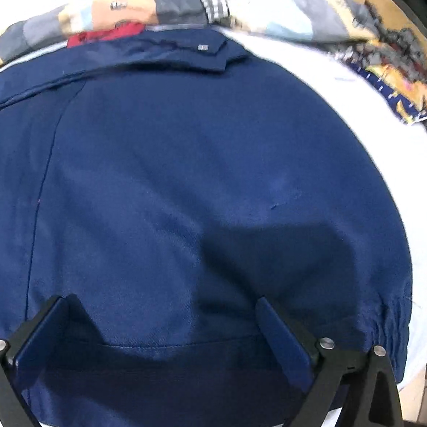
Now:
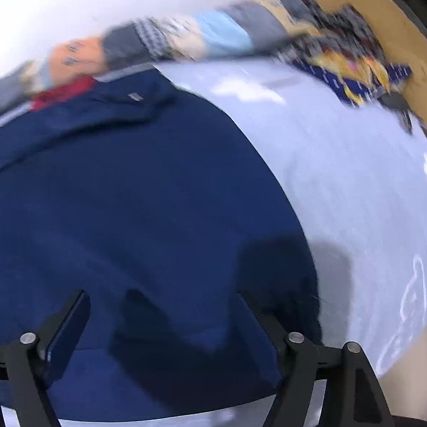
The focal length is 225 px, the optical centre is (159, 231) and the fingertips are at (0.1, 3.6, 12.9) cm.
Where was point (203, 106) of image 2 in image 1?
[282, 74]
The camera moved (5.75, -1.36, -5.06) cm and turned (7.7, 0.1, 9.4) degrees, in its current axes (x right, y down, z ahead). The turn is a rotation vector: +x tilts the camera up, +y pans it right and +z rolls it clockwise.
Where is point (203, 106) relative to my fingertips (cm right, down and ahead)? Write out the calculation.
In image 1: (282, 74)
Lens distortion: too large to triangulate
Estimated depth ≈ 27.5 cm
Right of the camera ≈ 6.2 cm
Down from the camera ≈ -17.5 cm
From the fingertips = (right, down, depth) − fingertips = (6.2, -17.5, 27.5) − (0.1, 3.6, 12.9) = (6.1, -21.1, 14.6) cm
Would the fingertips close on that exact spot? no
